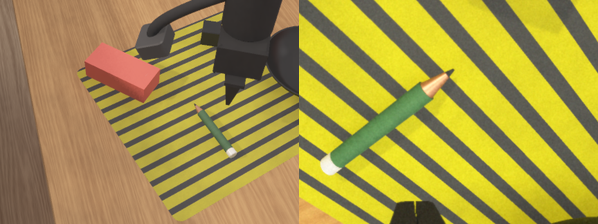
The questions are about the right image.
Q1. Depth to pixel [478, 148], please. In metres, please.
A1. 0.186

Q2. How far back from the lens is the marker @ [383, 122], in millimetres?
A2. 149

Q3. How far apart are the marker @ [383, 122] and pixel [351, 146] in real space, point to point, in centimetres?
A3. 2.6

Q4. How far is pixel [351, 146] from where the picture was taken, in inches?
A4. 6.1

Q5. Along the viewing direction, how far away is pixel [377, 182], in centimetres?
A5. 18.8

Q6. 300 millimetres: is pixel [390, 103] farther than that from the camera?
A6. No

